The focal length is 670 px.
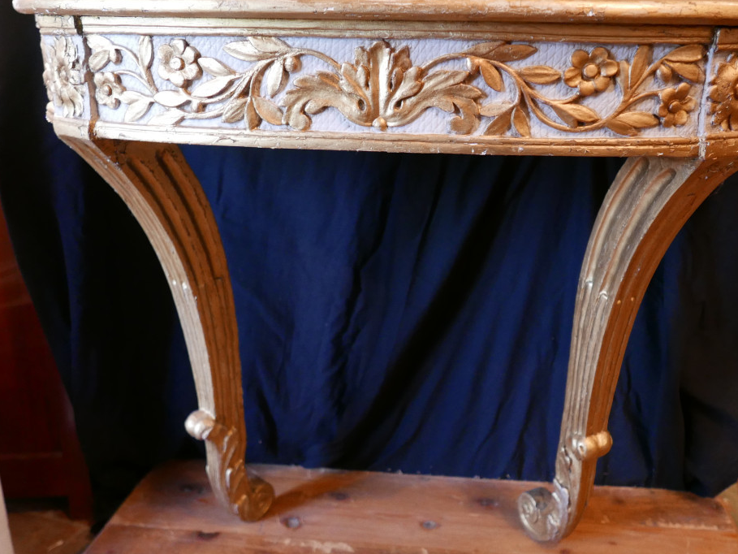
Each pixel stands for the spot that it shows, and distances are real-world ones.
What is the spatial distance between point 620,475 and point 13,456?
1.00 metres

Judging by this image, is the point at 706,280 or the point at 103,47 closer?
the point at 103,47

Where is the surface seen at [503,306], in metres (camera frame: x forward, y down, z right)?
(1.07, 0.05, 0.22)

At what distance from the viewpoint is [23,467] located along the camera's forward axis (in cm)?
116

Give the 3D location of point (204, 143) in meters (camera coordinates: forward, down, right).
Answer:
(0.62, -0.12, -0.15)

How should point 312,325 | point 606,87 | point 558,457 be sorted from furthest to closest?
point 312,325
point 558,457
point 606,87

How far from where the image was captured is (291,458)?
1201 mm

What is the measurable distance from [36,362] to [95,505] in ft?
0.89

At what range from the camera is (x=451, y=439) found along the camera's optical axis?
1.16m

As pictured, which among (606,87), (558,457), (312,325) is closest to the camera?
(606,87)

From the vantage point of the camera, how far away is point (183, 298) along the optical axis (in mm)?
910

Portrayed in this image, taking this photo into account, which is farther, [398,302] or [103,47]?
[398,302]

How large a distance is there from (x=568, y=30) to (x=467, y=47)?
0.28 ft

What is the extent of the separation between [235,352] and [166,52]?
0.49 m

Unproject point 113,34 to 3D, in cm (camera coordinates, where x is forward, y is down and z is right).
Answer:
(63, -22, -24)

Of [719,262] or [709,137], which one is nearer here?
[709,137]

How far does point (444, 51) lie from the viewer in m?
0.56

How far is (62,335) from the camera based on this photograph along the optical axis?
106 cm

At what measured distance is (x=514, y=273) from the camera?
106 cm

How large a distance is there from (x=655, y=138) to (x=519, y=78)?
5.3 inches

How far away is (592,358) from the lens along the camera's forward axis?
2.82 feet

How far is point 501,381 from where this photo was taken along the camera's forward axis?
1109 millimetres

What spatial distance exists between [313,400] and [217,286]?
0.99 ft
